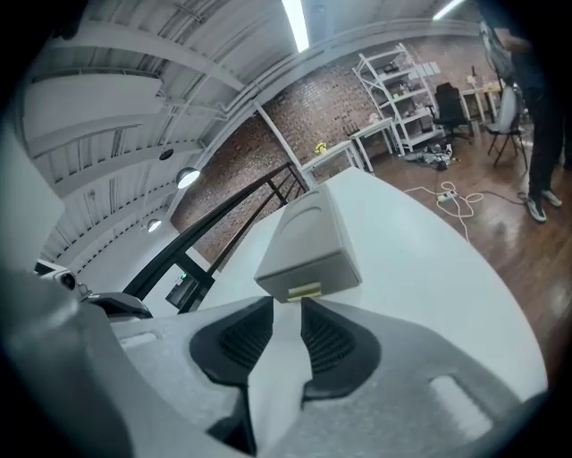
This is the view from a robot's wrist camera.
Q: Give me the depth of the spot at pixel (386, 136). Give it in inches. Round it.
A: 76 inches.
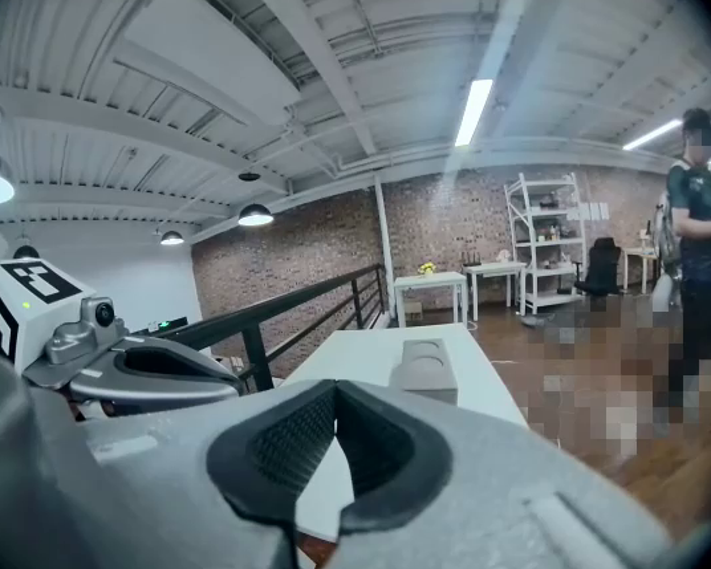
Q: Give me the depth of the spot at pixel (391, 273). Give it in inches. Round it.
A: 118 inches.
